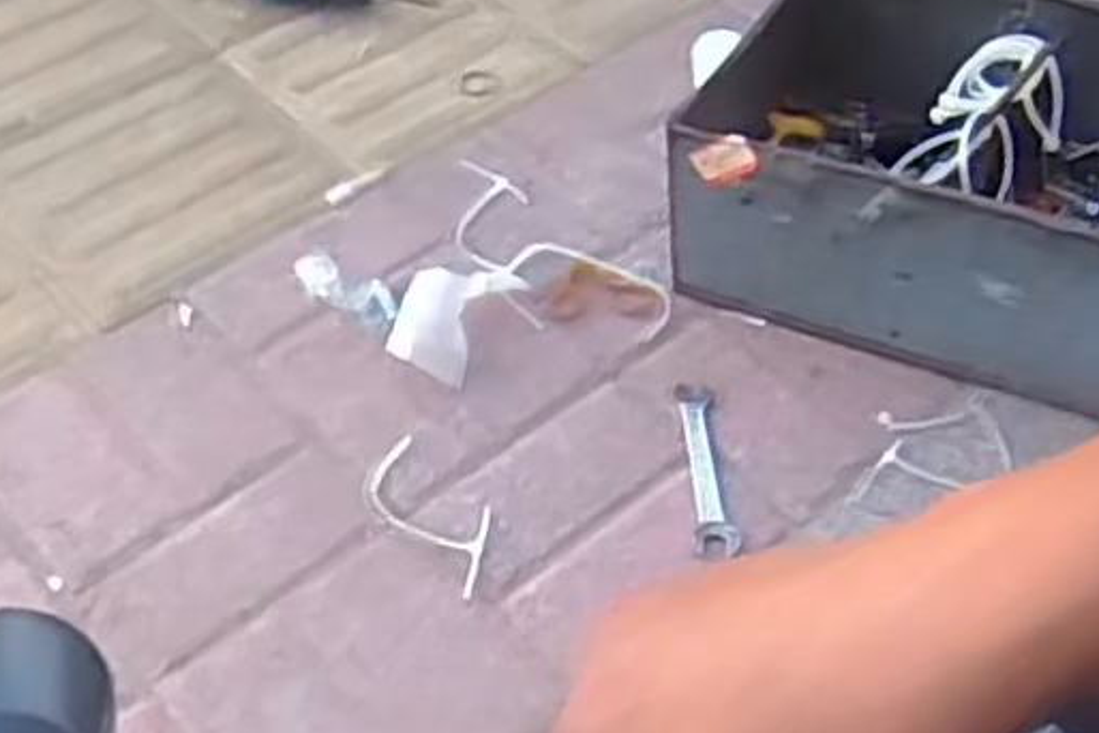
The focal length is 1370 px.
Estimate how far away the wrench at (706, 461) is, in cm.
102.1
